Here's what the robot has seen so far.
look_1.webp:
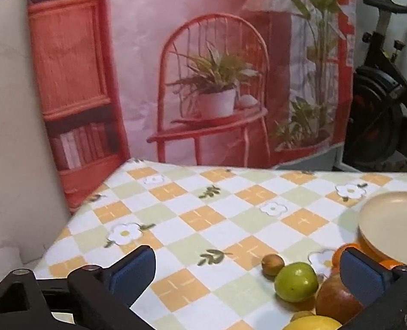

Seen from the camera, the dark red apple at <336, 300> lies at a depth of 270 mm.
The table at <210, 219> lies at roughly 501 mm from the camera.
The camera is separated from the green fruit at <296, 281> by 317 mm.
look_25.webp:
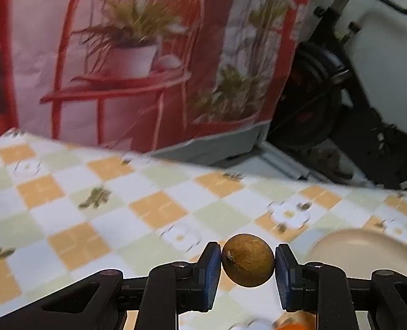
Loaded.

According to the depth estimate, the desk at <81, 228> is 345 mm from the camera.
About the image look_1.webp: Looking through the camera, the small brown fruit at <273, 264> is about 369 mm away.
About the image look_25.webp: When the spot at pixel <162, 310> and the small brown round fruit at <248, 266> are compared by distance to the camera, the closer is the spot at pixel <162, 310>.
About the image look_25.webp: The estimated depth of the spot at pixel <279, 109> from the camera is 1443 mm.
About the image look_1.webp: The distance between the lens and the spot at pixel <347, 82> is 1318 mm.
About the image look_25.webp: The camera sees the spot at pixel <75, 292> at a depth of 88 mm.
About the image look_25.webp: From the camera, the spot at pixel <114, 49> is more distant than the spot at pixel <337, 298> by 671 mm.
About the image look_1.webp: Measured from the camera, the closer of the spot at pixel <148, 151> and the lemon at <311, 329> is the lemon at <311, 329>.
